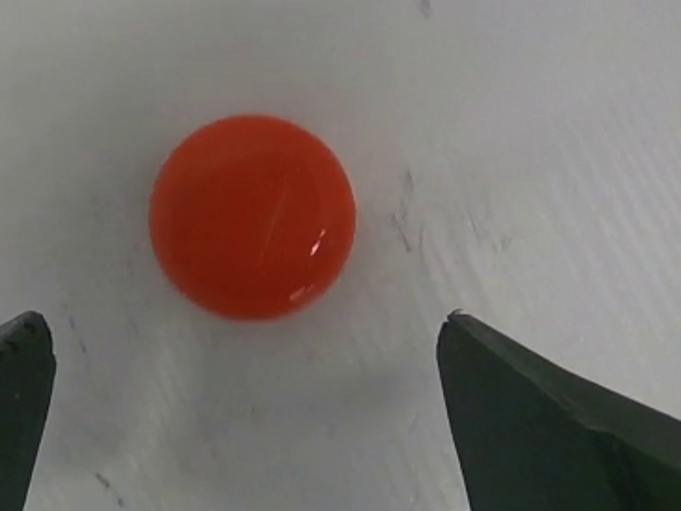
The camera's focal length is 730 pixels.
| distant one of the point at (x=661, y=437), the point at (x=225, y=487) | The point at (x=225, y=487) |
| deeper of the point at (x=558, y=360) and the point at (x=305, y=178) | The point at (x=558, y=360) |
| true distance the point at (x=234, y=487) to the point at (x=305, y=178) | 8.4 centimetres |
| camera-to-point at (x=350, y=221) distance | 17.4 centimetres |
